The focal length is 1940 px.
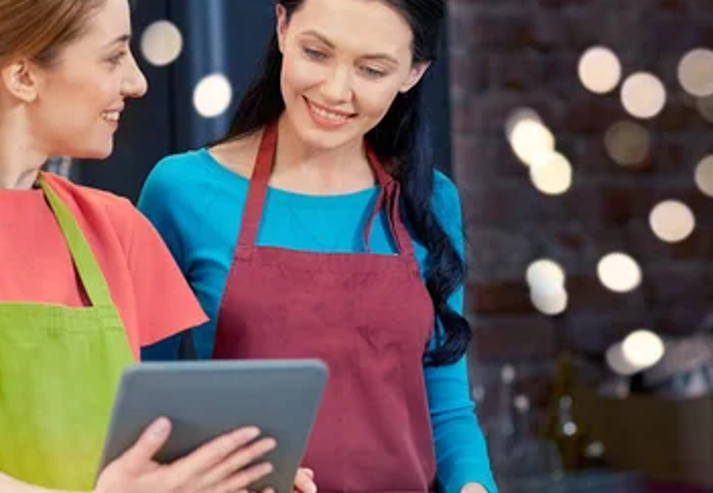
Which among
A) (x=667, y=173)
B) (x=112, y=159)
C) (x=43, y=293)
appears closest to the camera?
(x=43, y=293)

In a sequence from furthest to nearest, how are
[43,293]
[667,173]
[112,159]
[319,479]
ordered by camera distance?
[667,173], [112,159], [319,479], [43,293]

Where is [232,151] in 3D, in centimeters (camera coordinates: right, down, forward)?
(-15, -11, 229)

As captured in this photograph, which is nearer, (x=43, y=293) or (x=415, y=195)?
(x=43, y=293)

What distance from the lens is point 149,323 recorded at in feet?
6.41

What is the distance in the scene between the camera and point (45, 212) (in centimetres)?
186

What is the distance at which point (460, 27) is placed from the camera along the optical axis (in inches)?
163

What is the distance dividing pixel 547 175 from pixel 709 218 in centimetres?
50

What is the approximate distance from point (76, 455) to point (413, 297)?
605 mm

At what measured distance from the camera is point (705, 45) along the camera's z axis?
4562 millimetres

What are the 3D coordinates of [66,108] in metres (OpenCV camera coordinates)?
(-0.28, -0.13, 1.83)

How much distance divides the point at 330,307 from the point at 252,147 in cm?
22

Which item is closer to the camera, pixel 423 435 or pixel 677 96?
pixel 423 435

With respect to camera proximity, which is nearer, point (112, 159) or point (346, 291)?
point (346, 291)

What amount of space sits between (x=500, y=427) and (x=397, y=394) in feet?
6.32

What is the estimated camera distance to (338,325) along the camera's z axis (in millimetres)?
2225

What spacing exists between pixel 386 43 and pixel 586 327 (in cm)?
227

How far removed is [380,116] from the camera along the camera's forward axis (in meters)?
2.22

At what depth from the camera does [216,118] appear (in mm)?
3255

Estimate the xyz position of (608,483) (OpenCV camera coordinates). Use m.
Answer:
(0.50, 0.47, 3.88)

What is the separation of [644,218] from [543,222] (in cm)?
31

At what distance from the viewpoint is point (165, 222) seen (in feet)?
7.36

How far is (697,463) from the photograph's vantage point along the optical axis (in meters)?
4.01
